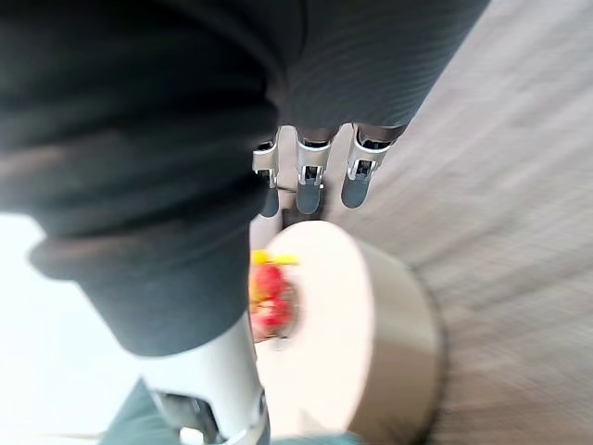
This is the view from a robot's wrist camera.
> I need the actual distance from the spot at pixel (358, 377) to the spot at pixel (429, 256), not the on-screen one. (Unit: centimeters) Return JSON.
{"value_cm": 38.2}
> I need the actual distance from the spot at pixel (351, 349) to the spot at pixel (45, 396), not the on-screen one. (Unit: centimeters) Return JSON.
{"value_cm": 76.4}
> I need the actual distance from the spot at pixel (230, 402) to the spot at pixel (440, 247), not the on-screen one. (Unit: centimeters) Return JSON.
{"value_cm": 73.3}
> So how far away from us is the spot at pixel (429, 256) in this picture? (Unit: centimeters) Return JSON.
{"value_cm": 71.5}
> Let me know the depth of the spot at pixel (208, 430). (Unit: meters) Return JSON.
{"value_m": 0.082}
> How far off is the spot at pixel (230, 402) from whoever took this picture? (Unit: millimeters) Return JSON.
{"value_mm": 81}
